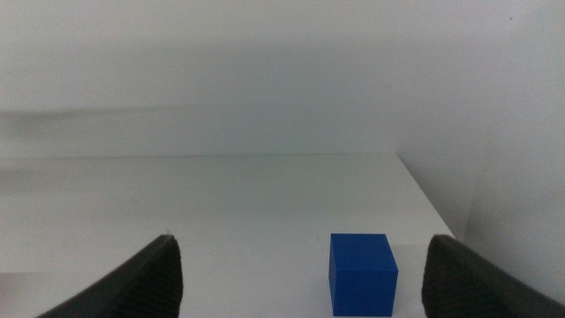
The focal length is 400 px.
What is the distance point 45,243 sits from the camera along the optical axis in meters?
0.443

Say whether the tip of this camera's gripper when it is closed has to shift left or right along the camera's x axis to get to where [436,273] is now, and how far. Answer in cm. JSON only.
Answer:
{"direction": "right", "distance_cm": 3.6}

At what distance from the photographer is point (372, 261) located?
31.8cm

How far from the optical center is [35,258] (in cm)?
41.7

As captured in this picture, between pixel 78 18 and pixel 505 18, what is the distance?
24.56 inches

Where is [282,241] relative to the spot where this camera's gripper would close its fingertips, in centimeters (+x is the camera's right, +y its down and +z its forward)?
(0.0, 5.8, 32.5)

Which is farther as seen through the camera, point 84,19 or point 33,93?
point 33,93

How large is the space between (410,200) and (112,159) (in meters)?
0.464

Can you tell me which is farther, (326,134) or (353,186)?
(326,134)

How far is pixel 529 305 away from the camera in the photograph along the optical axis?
78mm

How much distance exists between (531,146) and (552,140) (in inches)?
1.58

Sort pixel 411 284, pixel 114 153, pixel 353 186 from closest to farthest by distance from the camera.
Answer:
1. pixel 411 284
2. pixel 353 186
3. pixel 114 153

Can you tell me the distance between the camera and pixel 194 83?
61.7cm

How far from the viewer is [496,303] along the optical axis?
0.082m

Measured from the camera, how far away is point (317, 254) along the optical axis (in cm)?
42.1

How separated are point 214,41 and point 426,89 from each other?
338 millimetres

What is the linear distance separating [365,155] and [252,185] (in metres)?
0.215

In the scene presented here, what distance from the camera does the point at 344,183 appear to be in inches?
22.59

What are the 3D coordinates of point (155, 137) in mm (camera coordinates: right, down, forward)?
(-197, -39, 650)

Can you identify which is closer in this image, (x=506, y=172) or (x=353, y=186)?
(x=353, y=186)

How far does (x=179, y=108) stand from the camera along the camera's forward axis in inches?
24.89

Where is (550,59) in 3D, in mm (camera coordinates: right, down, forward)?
(351, -130, 512)

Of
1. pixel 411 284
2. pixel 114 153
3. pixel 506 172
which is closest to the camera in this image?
pixel 411 284

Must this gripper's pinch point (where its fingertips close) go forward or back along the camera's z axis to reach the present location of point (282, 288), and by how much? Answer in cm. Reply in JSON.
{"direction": "forward", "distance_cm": 25.6}

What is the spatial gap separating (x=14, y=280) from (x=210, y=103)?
35.3 cm

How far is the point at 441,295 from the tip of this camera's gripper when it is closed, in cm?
3.9

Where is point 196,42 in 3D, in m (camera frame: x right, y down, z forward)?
(-0.119, -0.175, 0.593)
